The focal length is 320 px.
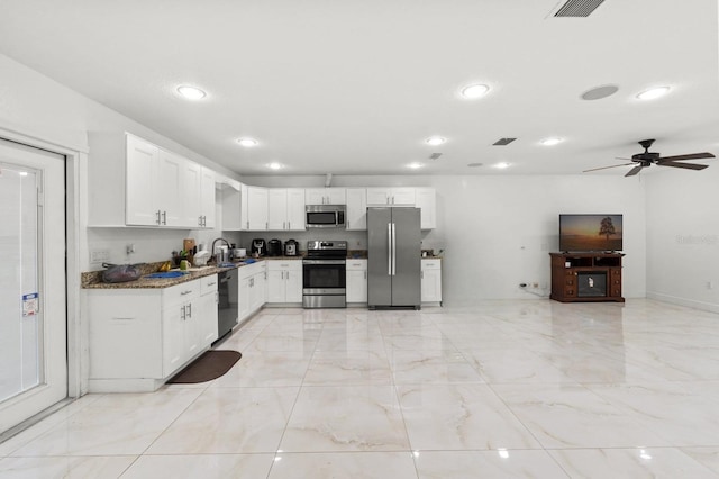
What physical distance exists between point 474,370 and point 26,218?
391 cm

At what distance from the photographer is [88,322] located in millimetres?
2697

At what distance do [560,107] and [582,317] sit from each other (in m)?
3.52

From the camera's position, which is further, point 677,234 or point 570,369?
point 677,234

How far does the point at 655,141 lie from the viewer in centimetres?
416

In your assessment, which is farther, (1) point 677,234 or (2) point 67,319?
(1) point 677,234

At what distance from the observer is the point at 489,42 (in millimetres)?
2029

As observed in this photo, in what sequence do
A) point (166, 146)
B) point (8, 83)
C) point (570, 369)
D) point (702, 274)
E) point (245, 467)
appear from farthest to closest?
point (702, 274), point (166, 146), point (570, 369), point (8, 83), point (245, 467)

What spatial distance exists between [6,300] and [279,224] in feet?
13.1

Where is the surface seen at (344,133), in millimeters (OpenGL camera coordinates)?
(-179, 1254, -3820)

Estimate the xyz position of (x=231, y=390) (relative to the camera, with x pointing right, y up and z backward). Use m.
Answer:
(-1.08, -1.27, -2.73)

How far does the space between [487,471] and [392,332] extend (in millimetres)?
2654

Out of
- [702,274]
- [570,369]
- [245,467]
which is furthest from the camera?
[702,274]

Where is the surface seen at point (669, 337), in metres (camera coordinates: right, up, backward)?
(3.84, -1.22, -4.02)

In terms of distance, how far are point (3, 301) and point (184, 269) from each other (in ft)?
4.99

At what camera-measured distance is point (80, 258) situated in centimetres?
268

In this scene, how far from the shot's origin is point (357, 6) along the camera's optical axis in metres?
1.71

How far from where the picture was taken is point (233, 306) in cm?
427

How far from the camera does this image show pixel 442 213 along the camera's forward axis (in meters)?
6.49

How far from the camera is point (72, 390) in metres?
2.64

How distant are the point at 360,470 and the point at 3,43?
3.34 m

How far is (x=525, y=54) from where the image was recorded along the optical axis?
7.11 ft

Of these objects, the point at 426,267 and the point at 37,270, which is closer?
the point at 37,270
